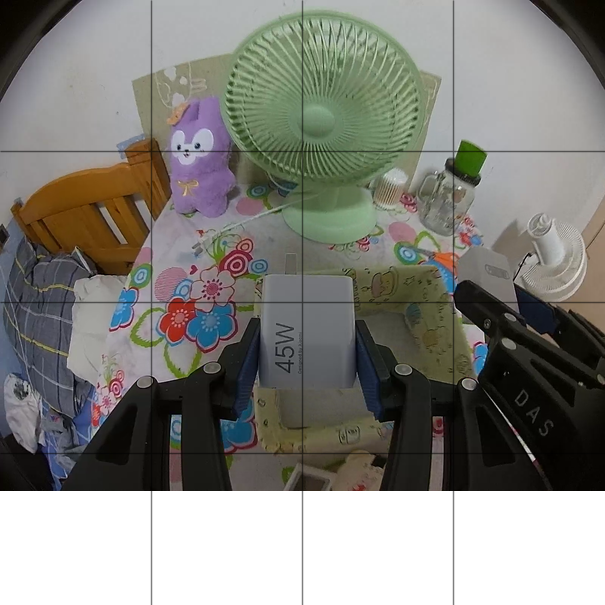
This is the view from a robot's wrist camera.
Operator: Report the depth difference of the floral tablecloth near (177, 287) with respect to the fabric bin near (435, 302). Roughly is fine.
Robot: 91 millimetres.
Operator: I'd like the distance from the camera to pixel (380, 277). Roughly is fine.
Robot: It's about 231 millimetres away.
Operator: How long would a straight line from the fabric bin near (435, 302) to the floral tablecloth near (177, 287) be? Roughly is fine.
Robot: About 347 millimetres apart.
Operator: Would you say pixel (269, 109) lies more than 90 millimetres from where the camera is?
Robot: Yes.
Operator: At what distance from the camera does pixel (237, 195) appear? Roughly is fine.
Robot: Depth: 449 millimetres.
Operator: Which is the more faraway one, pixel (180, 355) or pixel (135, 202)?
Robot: The more distant is pixel (135, 202).
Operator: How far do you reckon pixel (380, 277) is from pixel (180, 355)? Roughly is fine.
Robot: About 263 millimetres apart.
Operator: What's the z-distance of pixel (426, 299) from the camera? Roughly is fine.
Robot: Its depth is about 239 millimetres.
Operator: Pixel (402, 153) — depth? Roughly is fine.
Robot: Around 223 millimetres.
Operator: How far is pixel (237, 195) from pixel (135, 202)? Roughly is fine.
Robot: They're about 319 millimetres apart.
